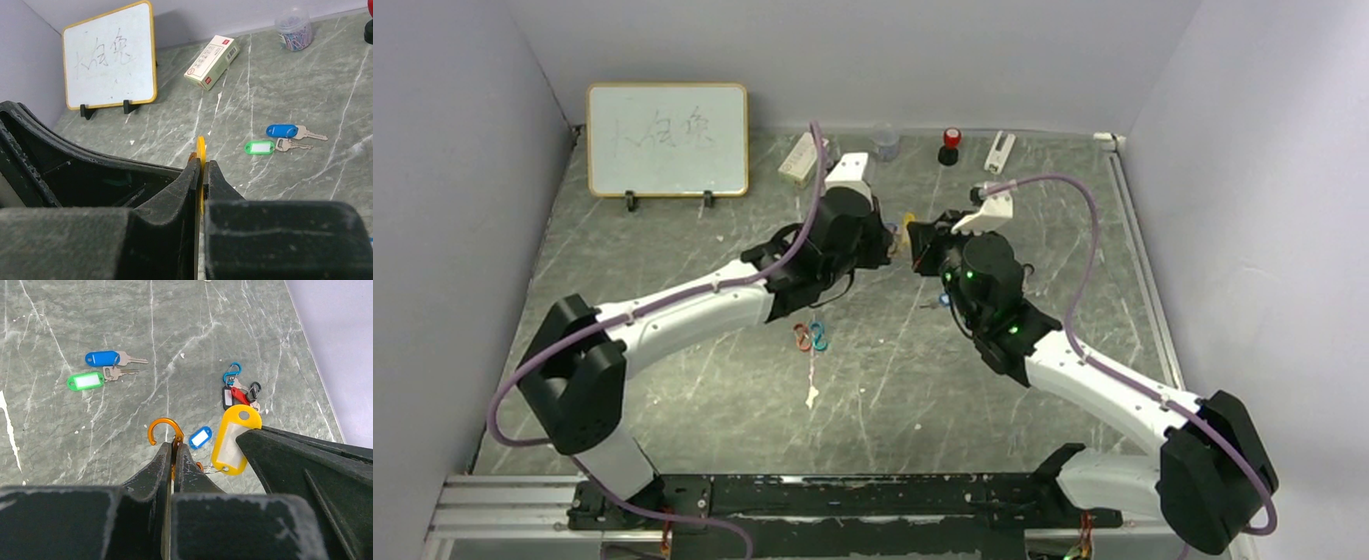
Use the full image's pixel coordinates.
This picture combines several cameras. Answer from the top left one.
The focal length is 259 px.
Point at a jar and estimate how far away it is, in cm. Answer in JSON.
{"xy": [294, 29], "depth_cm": 43.9}
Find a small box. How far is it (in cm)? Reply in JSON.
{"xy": [211, 61], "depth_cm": 50.2}
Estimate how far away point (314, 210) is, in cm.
3.3
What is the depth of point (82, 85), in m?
0.634
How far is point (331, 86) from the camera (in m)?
0.404
